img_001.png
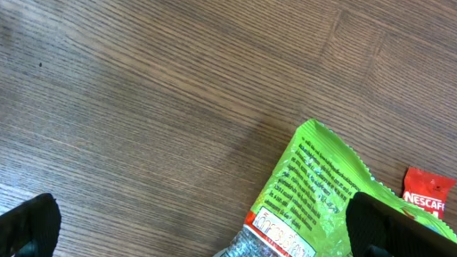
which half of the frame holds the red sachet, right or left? Right
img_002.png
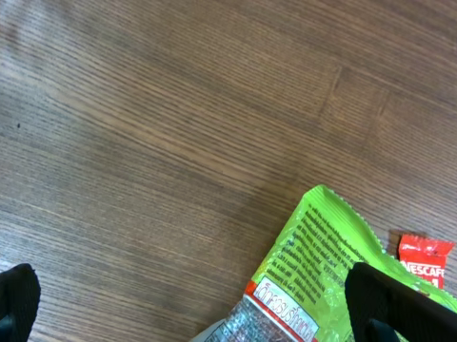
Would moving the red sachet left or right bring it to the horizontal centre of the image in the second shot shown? Left
